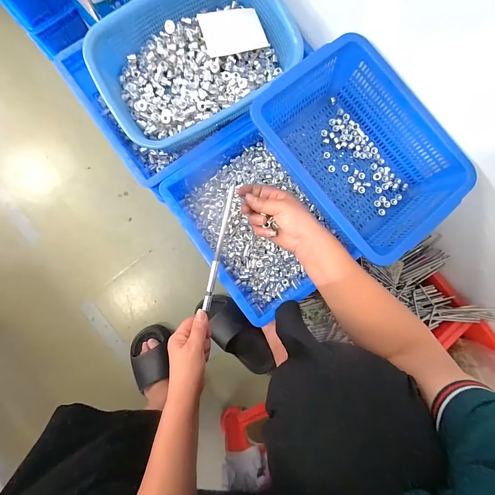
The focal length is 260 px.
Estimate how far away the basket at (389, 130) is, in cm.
42.7
